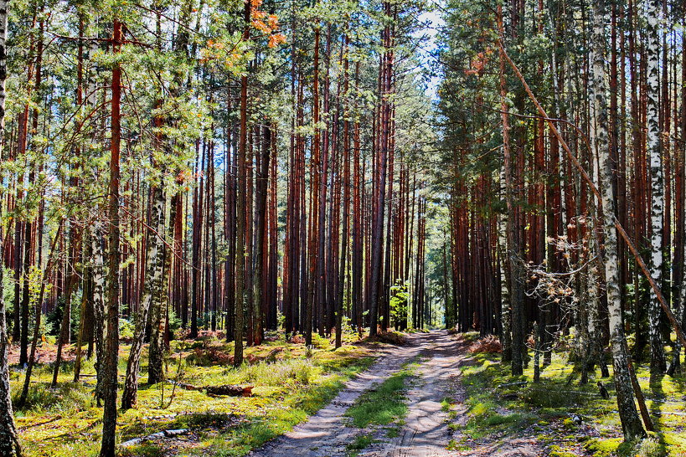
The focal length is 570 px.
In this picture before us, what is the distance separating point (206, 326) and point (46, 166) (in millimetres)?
29780

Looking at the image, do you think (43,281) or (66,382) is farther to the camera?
(66,382)

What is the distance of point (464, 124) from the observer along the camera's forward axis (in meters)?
18.9

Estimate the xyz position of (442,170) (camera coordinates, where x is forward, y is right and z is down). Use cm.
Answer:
(3083, 530, -305)

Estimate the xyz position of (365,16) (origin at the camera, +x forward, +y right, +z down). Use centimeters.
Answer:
(2588, 98, -926)

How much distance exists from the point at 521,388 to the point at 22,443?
36.3 ft

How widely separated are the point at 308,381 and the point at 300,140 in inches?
666

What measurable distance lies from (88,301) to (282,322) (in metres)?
21.2

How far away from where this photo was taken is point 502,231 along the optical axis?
20624 millimetres

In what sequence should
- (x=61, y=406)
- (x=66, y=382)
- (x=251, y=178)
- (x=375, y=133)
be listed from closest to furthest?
1. (x=61, y=406)
2. (x=66, y=382)
3. (x=251, y=178)
4. (x=375, y=133)

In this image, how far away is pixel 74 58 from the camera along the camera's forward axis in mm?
15936

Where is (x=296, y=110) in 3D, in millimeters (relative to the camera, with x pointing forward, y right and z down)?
(26931, -2176, -5393)

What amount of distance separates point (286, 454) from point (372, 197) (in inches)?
1080

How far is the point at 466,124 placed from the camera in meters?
20.1

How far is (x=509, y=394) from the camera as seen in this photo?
13.6m

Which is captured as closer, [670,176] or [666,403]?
[666,403]

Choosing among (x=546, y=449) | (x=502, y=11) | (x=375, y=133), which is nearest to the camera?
(x=546, y=449)

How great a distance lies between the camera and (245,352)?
22.3 m

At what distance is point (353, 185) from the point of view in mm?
30830

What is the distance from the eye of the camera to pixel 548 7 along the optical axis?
1770cm

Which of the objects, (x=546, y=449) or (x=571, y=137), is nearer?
(x=546, y=449)

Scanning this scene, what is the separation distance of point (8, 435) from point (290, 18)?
18.8m

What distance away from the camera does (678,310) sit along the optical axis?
16.0m
